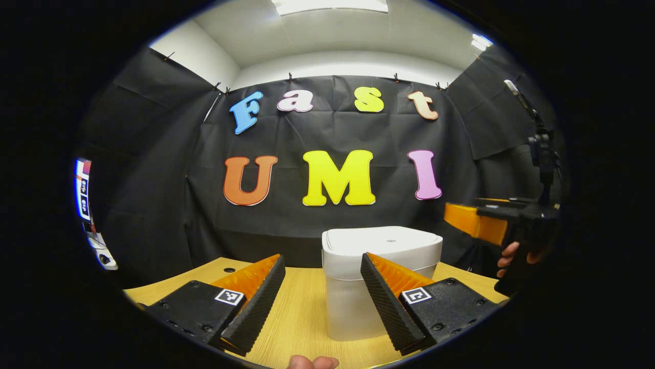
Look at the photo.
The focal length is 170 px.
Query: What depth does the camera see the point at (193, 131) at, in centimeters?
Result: The distance between the lens and the point at (193, 131) is 65.8 cm.
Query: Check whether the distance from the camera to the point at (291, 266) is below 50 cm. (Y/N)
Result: N
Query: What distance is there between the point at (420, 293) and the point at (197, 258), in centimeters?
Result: Measured point to point, the point at (420, 293) and the point at (197, 258) are 99.2 cm apart.
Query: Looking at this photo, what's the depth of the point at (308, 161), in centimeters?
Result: In camera coordinates, the point at (308, 161) has a depth of 72.0 cm.
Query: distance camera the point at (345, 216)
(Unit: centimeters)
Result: The point at (345, 216) appears at a camera distance of 69.1 cm.
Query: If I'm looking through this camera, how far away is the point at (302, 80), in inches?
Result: The point at (302, 80) appears at a camera distance of 32.6 in.
